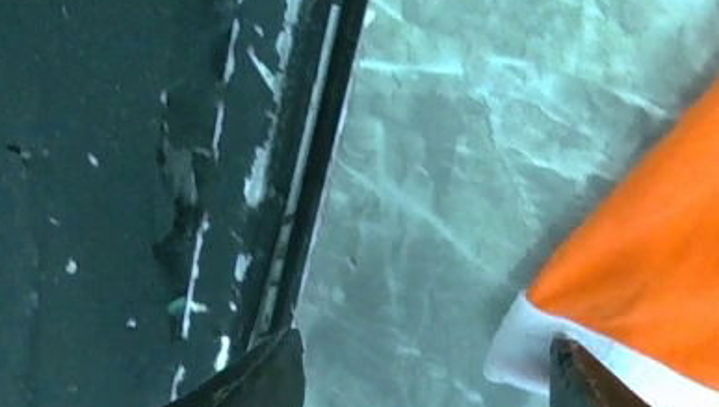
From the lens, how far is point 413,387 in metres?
0.163

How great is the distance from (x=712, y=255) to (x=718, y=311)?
0.036 feet

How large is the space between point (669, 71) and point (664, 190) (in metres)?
0.020

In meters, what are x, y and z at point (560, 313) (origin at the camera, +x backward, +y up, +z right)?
(-0.147, -0.020, 0.038)

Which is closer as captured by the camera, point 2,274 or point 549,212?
point 549,212

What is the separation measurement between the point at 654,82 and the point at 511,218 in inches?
1.35

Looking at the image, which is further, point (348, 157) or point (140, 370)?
point (140, 370)

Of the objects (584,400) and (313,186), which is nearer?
(584,400)

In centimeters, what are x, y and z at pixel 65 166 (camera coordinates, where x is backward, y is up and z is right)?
(-15.7, 0.7, -5.4)

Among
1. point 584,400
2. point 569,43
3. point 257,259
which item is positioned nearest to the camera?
point 584,400

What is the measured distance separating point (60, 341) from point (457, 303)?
8.3 cm

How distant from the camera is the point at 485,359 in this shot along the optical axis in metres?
0.157

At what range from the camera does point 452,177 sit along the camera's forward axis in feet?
0.474

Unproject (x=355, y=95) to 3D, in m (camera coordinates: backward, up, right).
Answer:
(-0.142, 0.019, 0.000)

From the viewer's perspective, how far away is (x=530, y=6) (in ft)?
0.428

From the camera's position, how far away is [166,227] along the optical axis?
0.520ft

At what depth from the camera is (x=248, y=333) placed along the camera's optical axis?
16.5 centimetres

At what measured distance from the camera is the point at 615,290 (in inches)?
5.61

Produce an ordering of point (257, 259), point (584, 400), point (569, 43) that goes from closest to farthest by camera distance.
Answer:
point (584, 400), point (569, 43), point (257, 259)

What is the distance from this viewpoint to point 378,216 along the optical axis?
5.91 inches

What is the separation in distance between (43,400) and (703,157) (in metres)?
0.145

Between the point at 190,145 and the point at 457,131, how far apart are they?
49 millimetres

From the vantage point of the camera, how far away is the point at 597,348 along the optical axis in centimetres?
14.8
